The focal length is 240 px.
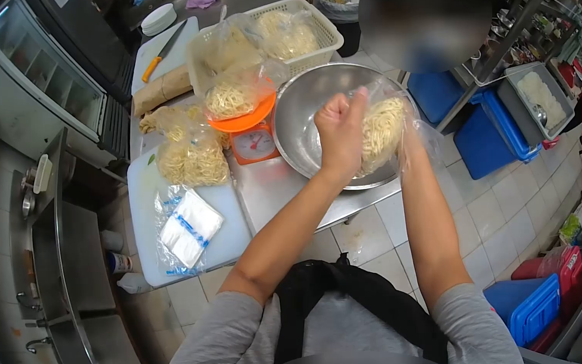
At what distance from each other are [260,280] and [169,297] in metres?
1.53

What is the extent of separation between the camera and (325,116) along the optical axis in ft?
0.92

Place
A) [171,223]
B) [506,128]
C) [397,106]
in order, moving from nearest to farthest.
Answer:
[397,106] < [171,223] < [506,128]

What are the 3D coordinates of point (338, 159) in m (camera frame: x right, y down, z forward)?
(0.056, -0.026, 0.275)

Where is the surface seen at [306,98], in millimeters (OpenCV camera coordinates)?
(30, -178, 480)

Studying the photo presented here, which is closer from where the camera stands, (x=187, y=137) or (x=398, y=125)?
(x=398, y=125)

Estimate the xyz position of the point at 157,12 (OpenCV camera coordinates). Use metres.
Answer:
(-0.733, -0.879, 0.846)

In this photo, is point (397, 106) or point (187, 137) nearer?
point (397, 106)

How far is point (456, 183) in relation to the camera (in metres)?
1.33

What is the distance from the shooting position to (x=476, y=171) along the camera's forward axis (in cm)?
128.6

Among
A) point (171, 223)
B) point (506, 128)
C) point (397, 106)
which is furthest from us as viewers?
point (506, 128)

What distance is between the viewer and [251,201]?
0.60m

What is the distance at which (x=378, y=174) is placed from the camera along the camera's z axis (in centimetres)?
42.7

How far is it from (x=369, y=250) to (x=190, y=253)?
3.536 feet

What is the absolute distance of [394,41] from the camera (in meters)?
1.44

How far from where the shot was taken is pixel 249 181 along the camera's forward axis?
0.61 meters

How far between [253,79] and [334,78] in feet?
0.56

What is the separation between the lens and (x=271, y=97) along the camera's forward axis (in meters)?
0.46

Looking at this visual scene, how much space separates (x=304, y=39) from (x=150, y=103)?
55.7cm

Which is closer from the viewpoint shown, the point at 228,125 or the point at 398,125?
the point at 398,125

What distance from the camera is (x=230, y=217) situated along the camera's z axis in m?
0.54

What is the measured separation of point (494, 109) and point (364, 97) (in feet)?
4.03

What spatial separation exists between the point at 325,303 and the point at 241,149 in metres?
0.40
